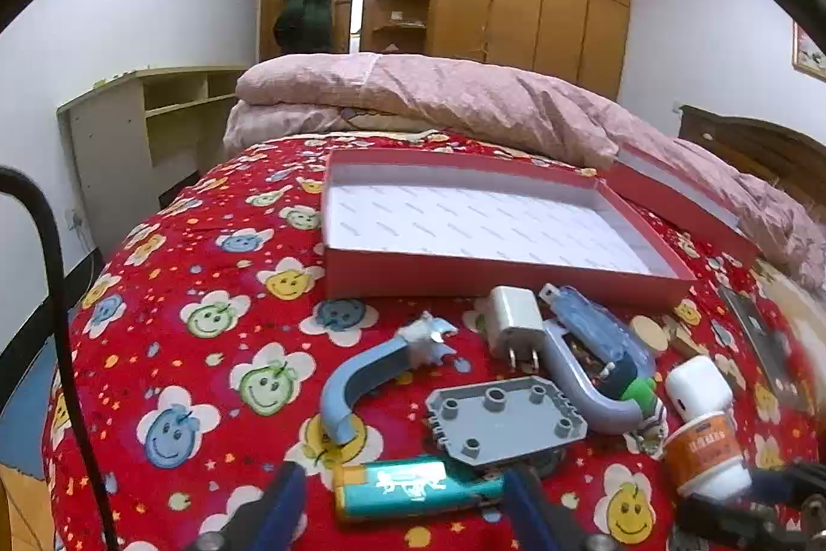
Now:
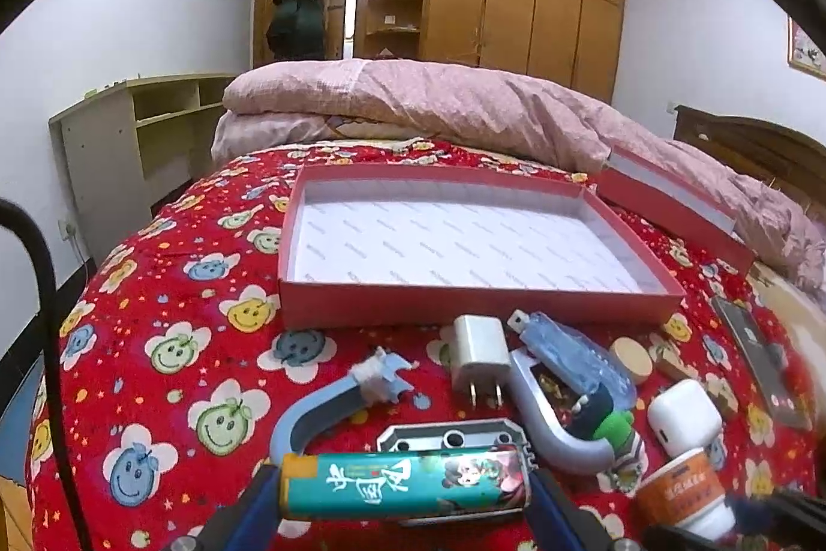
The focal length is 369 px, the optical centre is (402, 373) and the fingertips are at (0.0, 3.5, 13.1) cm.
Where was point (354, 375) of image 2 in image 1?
[402, 337]
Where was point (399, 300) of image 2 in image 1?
[440, 270]
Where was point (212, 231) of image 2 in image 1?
[241, 209]
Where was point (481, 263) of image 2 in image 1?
[507, 244]
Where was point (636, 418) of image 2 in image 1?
[657, 386]
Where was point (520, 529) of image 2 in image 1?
[563, 481]
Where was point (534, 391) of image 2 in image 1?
[566, 357]
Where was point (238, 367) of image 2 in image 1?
[280, 331]
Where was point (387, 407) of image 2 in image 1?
[431, 369]
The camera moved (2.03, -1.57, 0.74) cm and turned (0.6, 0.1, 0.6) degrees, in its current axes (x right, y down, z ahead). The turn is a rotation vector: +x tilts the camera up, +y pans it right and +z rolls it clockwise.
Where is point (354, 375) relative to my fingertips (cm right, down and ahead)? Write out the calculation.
Same point in image 1: (402, 337)
Lens distortion: small
With the camera's turn undone = (402, 337) rotated by (-0.6, -0.1, -0.6) degrees = (401, 341)
Parallax in x = 401 - 354 = 47 px
Pixels from centre = 401 - 402 = -1 px
Depth = (focal length × move right - pixels from centre × move ahead) / parallax = (369 × 2.03 - (-1) × 0.74) / 47 = (749.07 - (-0.74)) / 47 = 749.81 / 47 = 16.0 cm
Right of the camera = (x - centre x) × depth / focal length = (354 - 402) × 16.0 / 369 = -2.1 cm
Down from the camera = (y - centre y) × depth / focal length = (375 - 373) × 16.0 / 369 = 0.1 cm
From the fingertips = (right, down, depth) - fingertips = (-2.1, 0.1, 16.0) - (0.0, 3.5, 13.1) = (-2.1, -3.4, 2.9) cm
Would the fingertips close on that exact spot? no
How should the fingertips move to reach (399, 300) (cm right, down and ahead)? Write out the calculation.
Same point in image 1: (440, 270)
Lens distortion: small
With the camera's turn undone = (440, 270) rotated by (-0.6, -0.1, -0.6) degrees = (438, 274)
Parallax in x = 438 - 399 = 39 px
Pixels from centre = 438 - 402 = 36 px
Depth = (focal length × move right - pixels from centre × move ahead) / parallax = (369 × 2.03 - 36 × 0.74) / 39 = (749.07 - 26.64) / 39 = 722.43 / 39 = 18.5 cm
Right of the camera = (x - centre x) × depth / focal length = (399 - 402) × 18.5 / 369 = -0.2 cm
Down from the camera = (y - centre y) × depth / focal length = (300 - 373) × 18.5 / 369 = -3.7 cm
From the fingertips = (right, down, depth) - fingertips = (-0.2, -3.7, 18.5) - (0.0, 3.5, 13.1) = (-0.2, -7.2, 5.4) cm
Would the fingertips close on that exact spot? no
